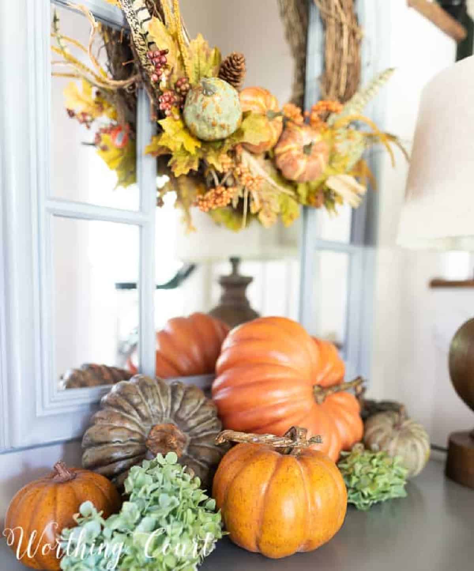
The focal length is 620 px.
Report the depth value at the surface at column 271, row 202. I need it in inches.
42.1 in

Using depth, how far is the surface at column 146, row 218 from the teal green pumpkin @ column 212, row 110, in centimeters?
20.6 cm

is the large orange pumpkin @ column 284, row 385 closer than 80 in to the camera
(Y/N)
Y

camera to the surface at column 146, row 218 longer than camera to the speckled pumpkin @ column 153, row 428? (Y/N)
Y

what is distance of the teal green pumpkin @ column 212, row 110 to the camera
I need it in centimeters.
90.4 cm

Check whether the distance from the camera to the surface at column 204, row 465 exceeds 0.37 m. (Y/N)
Y

